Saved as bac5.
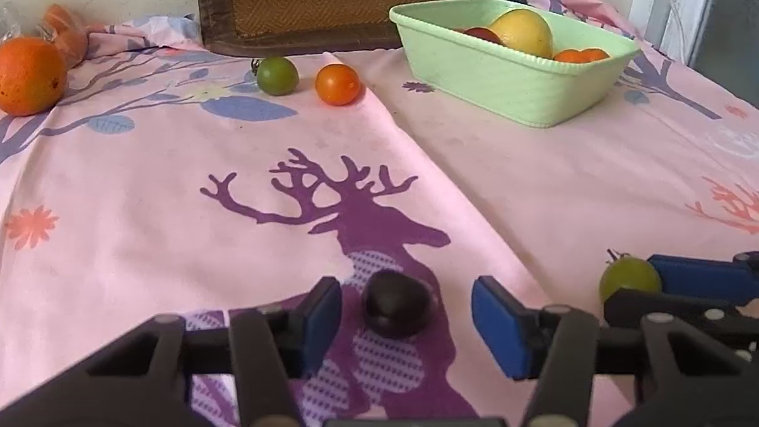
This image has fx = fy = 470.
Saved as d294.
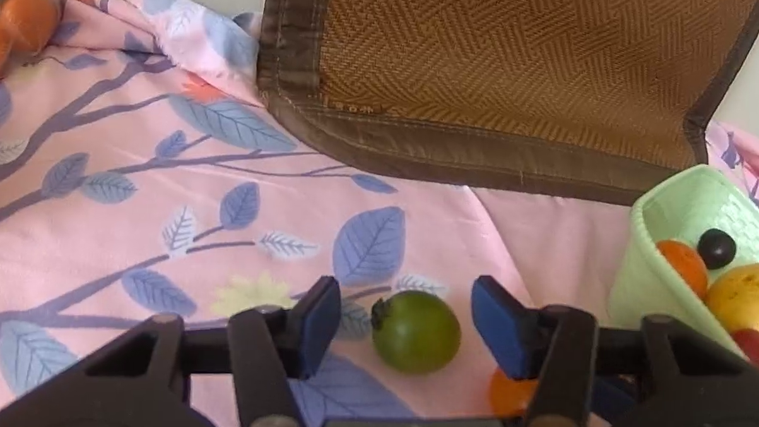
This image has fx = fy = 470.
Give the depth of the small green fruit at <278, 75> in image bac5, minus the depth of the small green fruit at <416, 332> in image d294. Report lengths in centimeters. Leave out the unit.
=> 17.1
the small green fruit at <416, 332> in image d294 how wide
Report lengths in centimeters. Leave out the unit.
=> 2.9
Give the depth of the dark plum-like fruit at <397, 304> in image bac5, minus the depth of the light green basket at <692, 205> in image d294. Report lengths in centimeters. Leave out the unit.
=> -12.3
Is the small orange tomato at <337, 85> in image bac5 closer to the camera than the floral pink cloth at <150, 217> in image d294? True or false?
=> False
